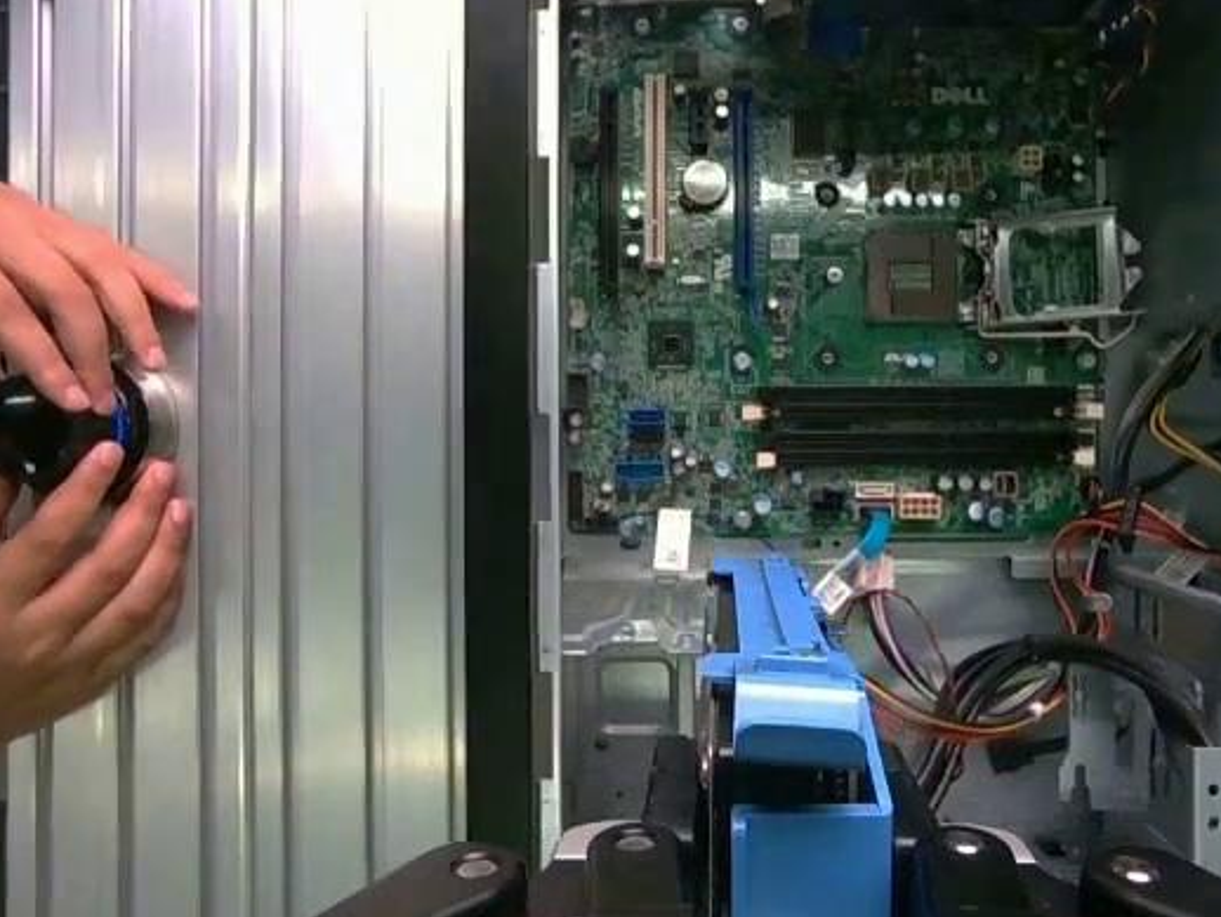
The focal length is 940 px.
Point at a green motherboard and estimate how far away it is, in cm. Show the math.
Position in the image: (833, 265)
Endpoints: (827, 534), (843, 65)
Size in pixels = √((843 − 827)² + (534 − 65)²) = 469 px
Physical size ≈ 21.5 cm
Depth = focal length × physical size / size in pixels = 940 × 21.5 / 469 = 43.1 cm
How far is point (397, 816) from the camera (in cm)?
44.3
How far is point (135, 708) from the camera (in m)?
0.444
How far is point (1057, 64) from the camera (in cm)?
42.0
